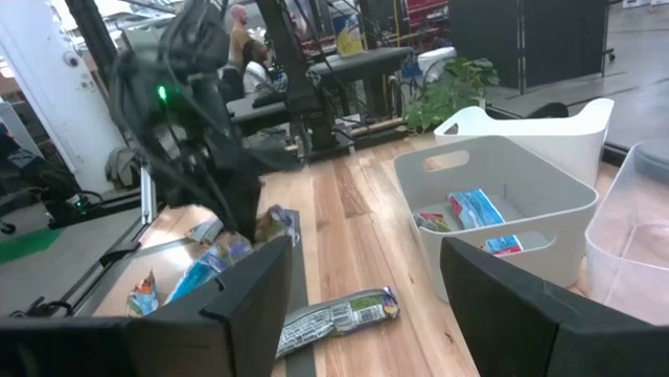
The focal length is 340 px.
- Roughly how far is pixel (61, 72) from pixel (125, 202) in the actual scene?
- Around 342.5 cm, point to point.
- Which is the closer of the two, pixel (434, 287) or pixel (96, 272)?
- It's pixel (434, 287).
- Looking at this photo, is pixel (125, 202) or pixel (61, 72) farther from where the picture was taken?
- Pixel (61, 72), it's more distant.
